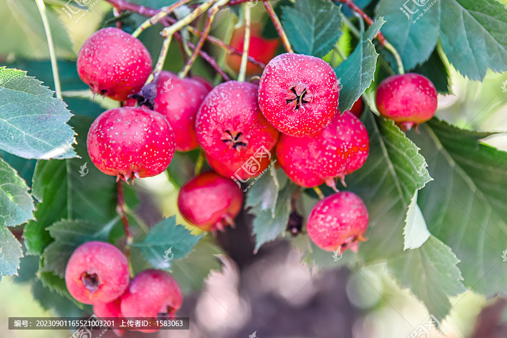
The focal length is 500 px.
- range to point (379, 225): 14.7 centimetres
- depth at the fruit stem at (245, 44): 13.0 centimetres
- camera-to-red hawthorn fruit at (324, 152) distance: 12.3 centimetres
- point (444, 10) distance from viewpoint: 13.6 centimetres
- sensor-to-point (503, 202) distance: 14.3 centimetres
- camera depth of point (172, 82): 13.4 centimetres
